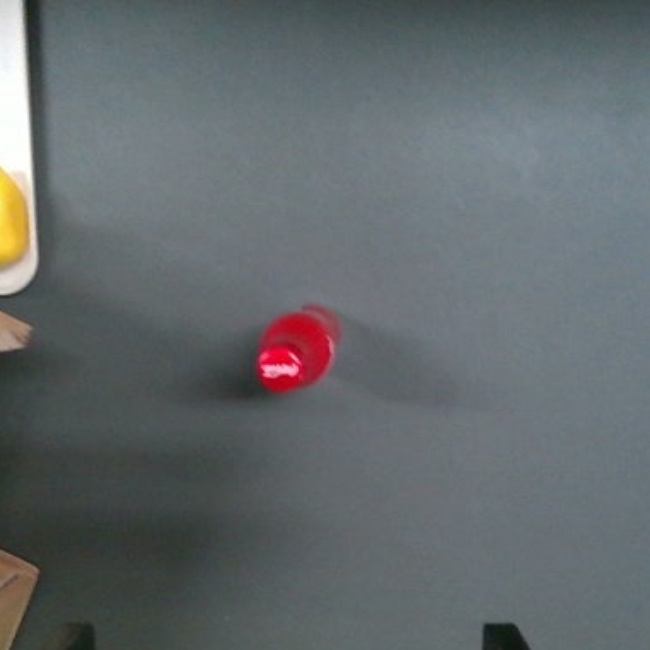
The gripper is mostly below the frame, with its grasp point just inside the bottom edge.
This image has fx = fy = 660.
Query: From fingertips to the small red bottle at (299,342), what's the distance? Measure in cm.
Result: 27.0 centimeters.
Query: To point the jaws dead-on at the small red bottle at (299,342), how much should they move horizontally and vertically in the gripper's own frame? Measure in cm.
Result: Left by 0.7 centimeters, up by 6.2 centimeters.
